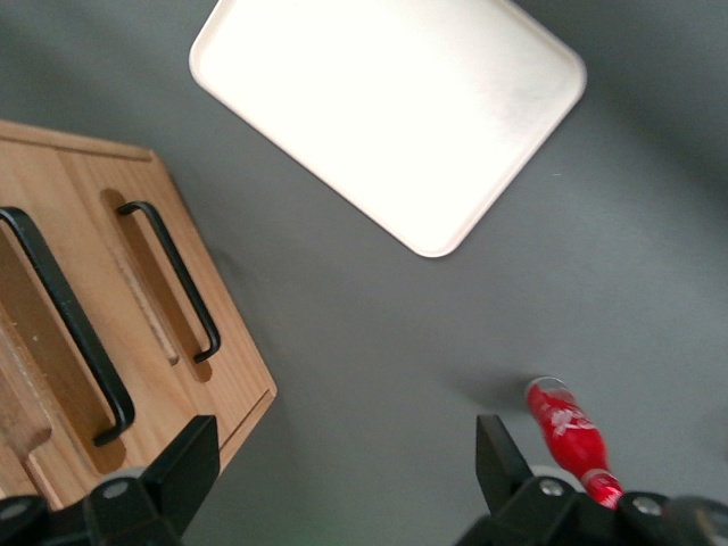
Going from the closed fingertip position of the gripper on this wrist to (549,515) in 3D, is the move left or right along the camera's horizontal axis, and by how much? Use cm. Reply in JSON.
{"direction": "right", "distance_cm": 4.6}

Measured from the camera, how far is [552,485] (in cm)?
9.6

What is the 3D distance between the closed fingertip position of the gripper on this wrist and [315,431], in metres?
0.459

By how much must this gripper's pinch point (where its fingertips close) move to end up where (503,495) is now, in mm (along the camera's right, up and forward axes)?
(42, 0, -51)

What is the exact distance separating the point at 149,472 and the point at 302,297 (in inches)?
17.42

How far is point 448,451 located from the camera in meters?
0.565

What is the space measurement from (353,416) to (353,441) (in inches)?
1.42

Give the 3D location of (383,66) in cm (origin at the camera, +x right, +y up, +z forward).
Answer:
(1.6, 23.1, 48.8)

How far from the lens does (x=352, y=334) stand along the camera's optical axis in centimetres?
55.2

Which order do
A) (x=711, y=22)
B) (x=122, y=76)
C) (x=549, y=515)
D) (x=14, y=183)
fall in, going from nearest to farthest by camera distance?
(x=549, y=515) < (x=14, y=183) < (x=711, y=22) < (x=122, y=76)

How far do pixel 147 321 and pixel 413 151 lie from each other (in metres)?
0.328

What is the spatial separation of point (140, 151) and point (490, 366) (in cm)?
49.0

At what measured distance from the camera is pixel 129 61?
20.44 inches

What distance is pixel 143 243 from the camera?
17.09 inches

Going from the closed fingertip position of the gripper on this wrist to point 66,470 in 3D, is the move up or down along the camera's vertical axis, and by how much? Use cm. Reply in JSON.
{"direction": "down", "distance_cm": 6.6}

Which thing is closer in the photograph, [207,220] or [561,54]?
[561,54]

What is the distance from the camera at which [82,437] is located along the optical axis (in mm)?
280

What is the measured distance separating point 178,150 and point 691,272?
618 millimetres

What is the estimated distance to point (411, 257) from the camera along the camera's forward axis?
525 millimetres

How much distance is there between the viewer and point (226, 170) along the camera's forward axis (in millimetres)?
531

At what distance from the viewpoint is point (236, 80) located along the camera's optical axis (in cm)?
50.8

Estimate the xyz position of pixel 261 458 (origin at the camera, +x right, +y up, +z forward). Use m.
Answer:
(-0.149, -0.255, 0.599)

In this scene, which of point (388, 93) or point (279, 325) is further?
point (279, 325)

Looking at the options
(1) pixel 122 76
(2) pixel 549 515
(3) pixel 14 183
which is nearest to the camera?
(2) pixel 549 515

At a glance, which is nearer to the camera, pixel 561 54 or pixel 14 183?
pixel 14 183

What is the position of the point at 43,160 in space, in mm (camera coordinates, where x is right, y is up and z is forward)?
(-270, 93, 359)

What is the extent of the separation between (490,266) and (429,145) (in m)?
0.158
